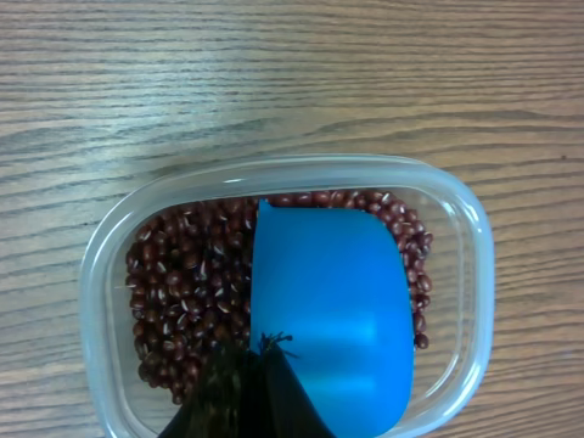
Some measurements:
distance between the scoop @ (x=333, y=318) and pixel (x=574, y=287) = 25 centimetres.
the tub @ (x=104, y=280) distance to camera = 13 centimetres.
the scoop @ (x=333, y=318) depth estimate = 11 centimetres.
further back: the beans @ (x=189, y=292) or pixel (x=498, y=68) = Pixel (x=498, y=68).
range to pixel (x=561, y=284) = 28 centimetres.
